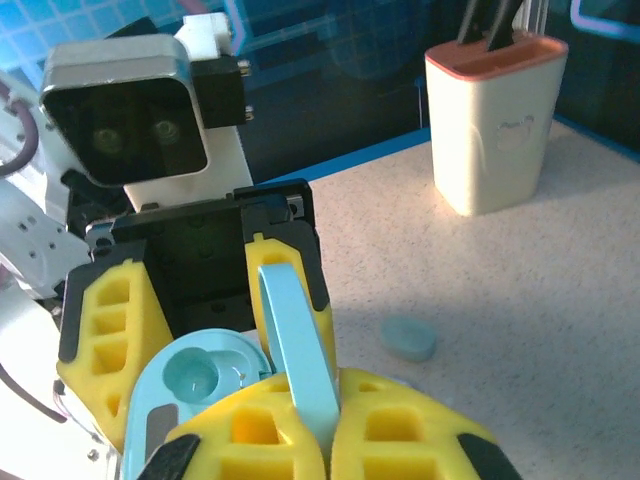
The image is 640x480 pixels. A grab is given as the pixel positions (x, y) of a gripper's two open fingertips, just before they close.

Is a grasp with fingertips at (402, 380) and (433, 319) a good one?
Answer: Yes

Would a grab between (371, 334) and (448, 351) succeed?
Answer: Yes

